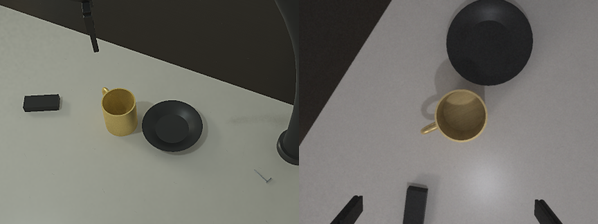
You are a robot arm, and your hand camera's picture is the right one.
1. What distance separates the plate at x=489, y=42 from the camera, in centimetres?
46.0 cm.
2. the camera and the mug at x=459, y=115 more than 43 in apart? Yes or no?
No.
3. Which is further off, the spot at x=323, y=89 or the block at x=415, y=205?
The spot at x=323, y=89.
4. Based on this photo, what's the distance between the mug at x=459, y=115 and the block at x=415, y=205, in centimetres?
18.7 cm.
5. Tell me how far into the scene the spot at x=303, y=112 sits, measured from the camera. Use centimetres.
107.7 cm.
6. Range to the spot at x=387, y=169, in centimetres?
50.7 cm.
